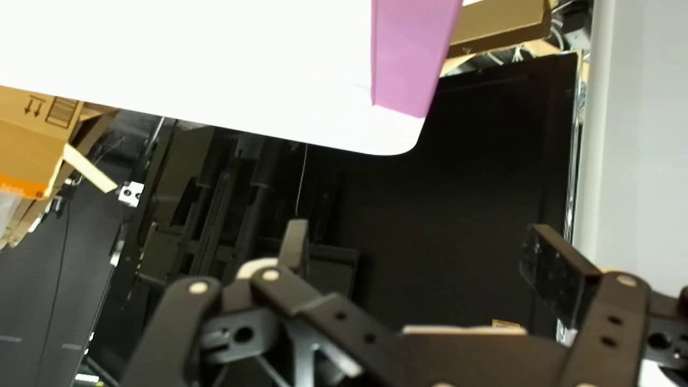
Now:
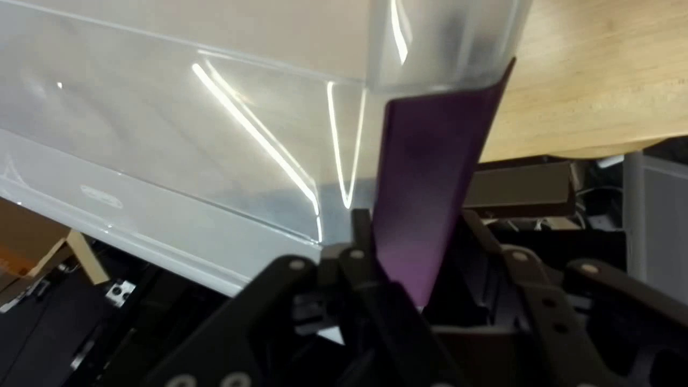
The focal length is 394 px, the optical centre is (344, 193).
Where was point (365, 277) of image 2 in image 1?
on the gripper
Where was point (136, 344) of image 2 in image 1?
[161, 234]
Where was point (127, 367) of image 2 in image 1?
[161, 253]
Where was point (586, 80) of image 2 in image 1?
out of view
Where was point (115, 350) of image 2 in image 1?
[146, 242]
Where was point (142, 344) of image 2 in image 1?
[167, 233]
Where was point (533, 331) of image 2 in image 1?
on the gripper
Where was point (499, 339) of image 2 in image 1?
on the gripper
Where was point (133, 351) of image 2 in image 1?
[161, 240]
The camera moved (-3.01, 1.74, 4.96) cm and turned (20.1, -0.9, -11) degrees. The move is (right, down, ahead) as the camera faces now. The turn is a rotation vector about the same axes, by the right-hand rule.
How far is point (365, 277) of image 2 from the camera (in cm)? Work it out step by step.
In image 1: it moves with the camera, so can't triangulate
Estimated depth ≈ 11.1 cm
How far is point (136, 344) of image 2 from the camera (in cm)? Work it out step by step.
In image 1: (161, 234)
Lens distortion: small
Without the rotation = (161, 234) rotated by (-20.1, 0.9, 11) degrees = (134, 343)
Disparity in x = 134 − 136 = -2 px, too small to triangulate
Estimated depth ≈ 109.1 cm
